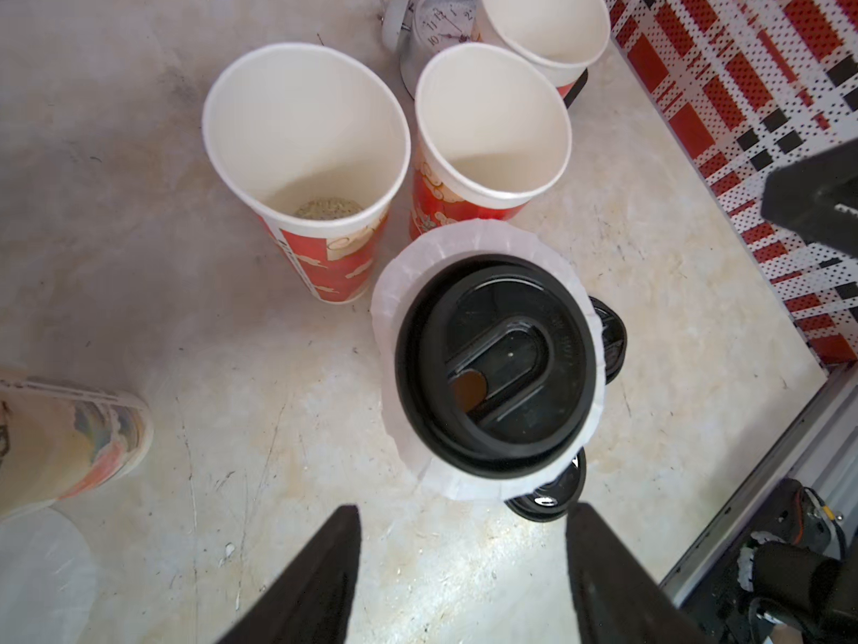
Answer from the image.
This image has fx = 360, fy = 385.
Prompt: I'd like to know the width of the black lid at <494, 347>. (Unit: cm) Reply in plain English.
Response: Probably around 8.4 centimetres.

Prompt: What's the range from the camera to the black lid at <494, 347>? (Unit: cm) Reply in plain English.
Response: The depth is 14.7 centimetres.

